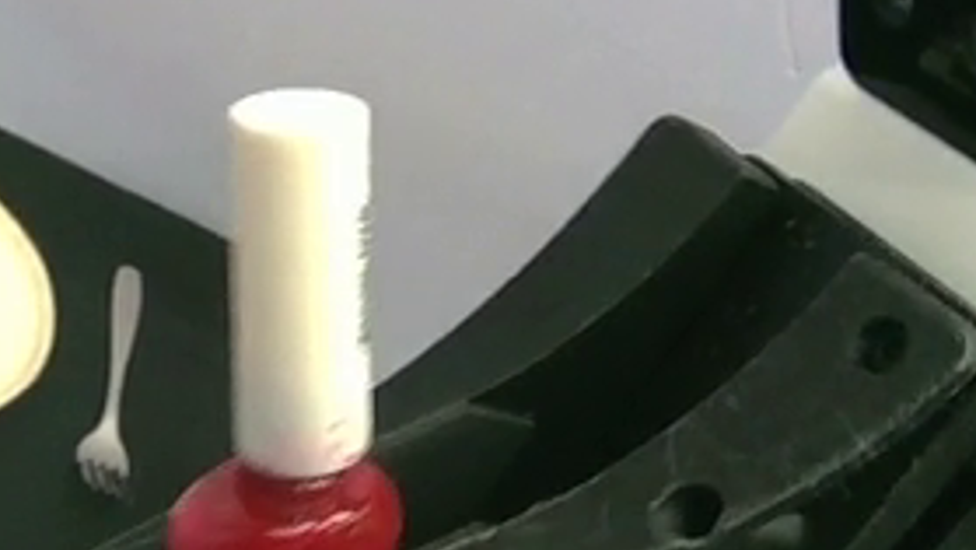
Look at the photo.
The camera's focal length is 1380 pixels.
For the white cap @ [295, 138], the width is 15 millimetres.
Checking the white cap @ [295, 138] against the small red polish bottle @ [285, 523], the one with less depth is the white cap.
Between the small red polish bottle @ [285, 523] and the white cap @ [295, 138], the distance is 51 millimetres.
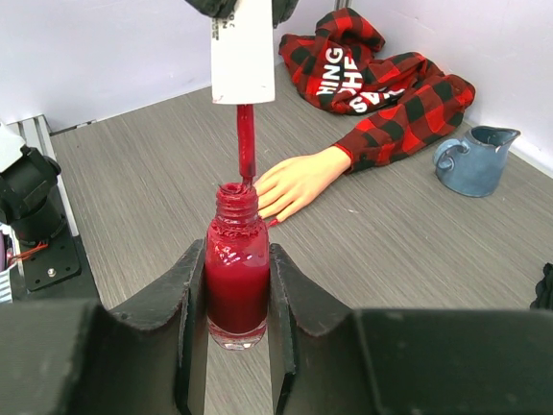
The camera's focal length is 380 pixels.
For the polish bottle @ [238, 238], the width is 20 millimetres.
